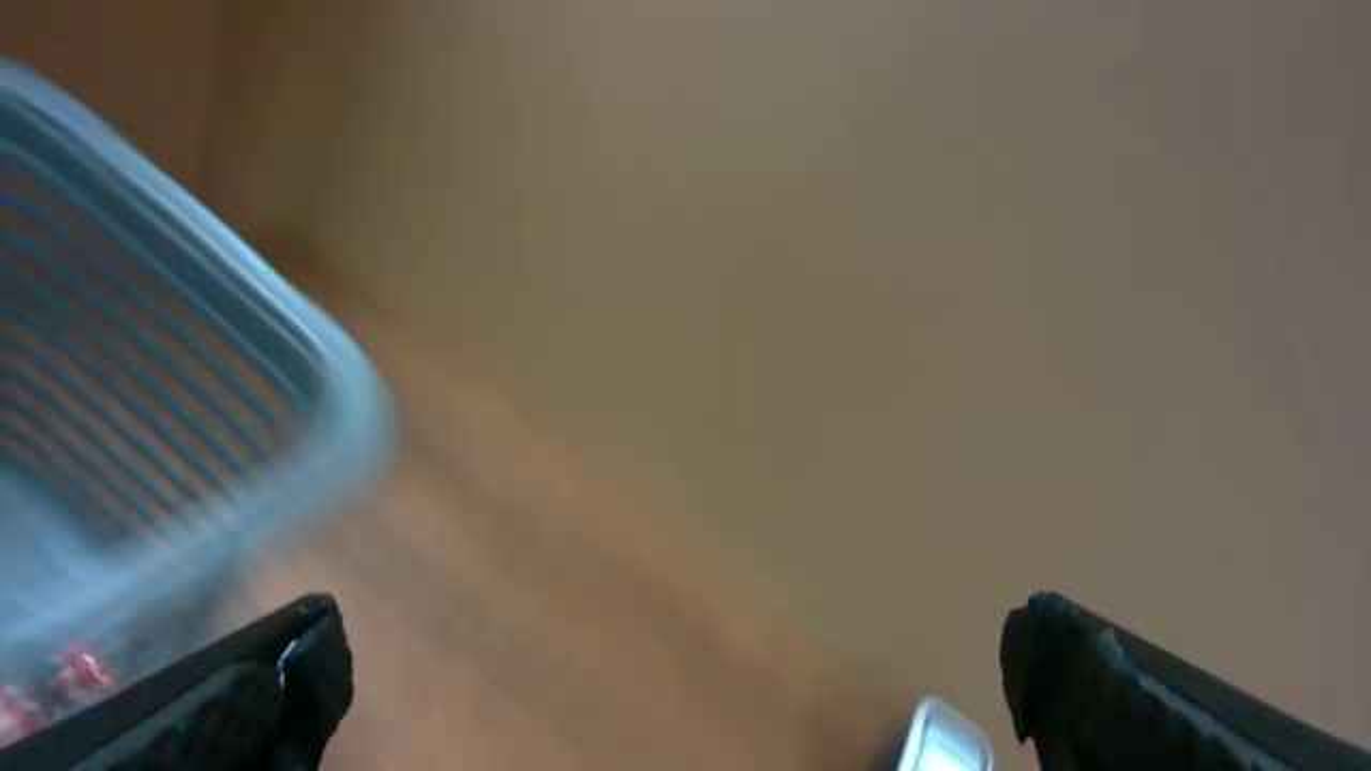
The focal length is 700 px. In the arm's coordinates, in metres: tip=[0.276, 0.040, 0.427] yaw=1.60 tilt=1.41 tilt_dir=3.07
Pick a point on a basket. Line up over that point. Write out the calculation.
Basket: pixel (198, 405)
Going straight down, the gripper lands: below the picture
Offset right in the picture ≈ -0.144 m
Offset up in the picture ≈ 0.218 m
Picture right, in the arm's axes = (cos(yaw), sin(yaw)) = (cos(1.60), sin(1.60)) = (-0.029, 1.000)
Picture up, in the arm's axes = (-sin(yaw), cos(yaw)) = (-1.000, -0.029)
Move = offset right * picture right + offset up * picture up = -0.144 * (-0.029, 1.000) + 0.218 * (-1.000, -0.029) = (-0.214, -0.150) m
Target = tip + move = (0.276, 0.040) + (-0.214, -0.150) = (0.062, -0.110) m
Distance to move = sqrt((-0.214)^2 + (-0.150)^2) = 0.261 m
Already lined up (within 0.02 m)? 0.261 >= 0.02, so no
